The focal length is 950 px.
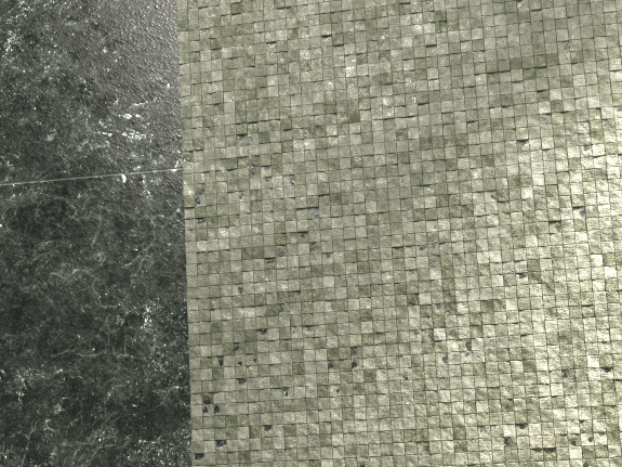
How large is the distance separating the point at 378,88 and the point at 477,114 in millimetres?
181

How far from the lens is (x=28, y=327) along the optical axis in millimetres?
1744

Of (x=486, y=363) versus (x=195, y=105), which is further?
(x=195, y=105)

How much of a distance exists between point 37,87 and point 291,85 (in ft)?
1.61

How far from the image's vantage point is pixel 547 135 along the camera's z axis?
1568mm

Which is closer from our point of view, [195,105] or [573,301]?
[573,301]

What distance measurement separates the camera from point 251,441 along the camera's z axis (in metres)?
1.61

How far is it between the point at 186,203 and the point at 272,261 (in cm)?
19

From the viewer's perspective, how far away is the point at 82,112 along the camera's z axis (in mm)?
1782

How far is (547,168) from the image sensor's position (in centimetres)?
156

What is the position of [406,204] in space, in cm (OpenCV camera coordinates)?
(16, -5, 161)

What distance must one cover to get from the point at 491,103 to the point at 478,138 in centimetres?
6

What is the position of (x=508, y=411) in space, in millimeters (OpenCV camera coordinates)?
(324, 290, 1522)

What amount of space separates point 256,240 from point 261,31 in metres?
0.38

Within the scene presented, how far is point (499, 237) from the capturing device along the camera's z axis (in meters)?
1.57

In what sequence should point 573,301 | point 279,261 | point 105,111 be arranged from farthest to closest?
1. point 105,111
2. point 279,261
3. point 573,301

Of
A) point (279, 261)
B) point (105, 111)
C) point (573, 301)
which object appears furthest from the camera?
point (105, 111)

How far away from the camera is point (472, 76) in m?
1.61

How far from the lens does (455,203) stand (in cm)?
159

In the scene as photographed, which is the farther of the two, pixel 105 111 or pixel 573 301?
pixel 105 111

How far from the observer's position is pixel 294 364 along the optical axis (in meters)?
1.62

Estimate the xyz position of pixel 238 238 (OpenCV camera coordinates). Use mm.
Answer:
(-126, 10, 1673)

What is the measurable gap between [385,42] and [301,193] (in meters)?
0.30
